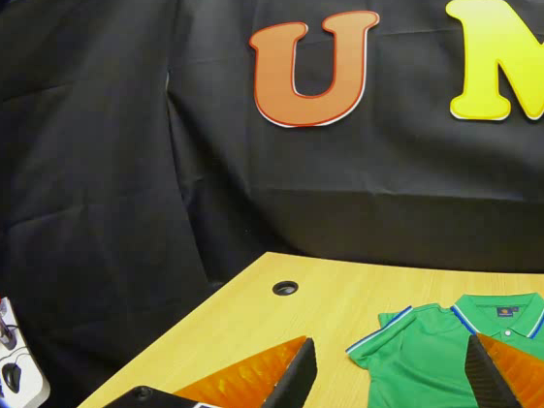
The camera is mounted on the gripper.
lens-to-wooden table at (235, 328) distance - 506 millimeters
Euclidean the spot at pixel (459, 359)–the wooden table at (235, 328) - 367 millimeters
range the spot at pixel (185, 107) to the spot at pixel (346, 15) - 463 millimeters
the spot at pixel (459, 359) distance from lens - 316 millimeters
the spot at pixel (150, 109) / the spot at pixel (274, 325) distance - 660 millimeters
